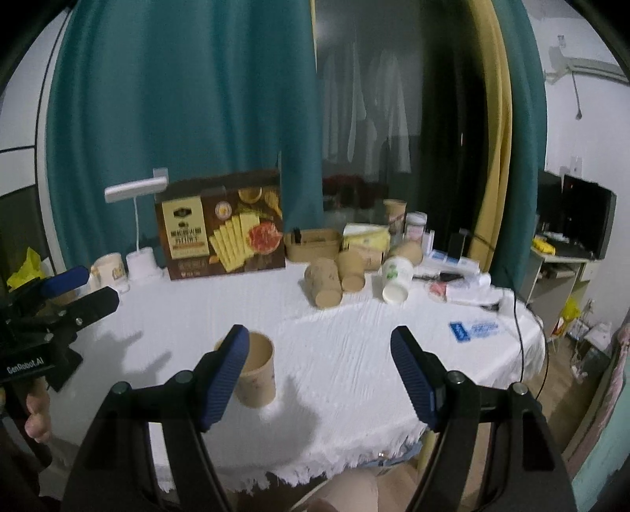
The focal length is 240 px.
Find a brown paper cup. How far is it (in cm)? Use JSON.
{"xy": [322, 274], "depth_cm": 48.4}
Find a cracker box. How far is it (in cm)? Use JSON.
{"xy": [219, 225], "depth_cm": 56.3}
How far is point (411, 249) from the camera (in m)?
0.593
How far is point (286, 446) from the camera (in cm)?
22.1
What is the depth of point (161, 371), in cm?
30.5
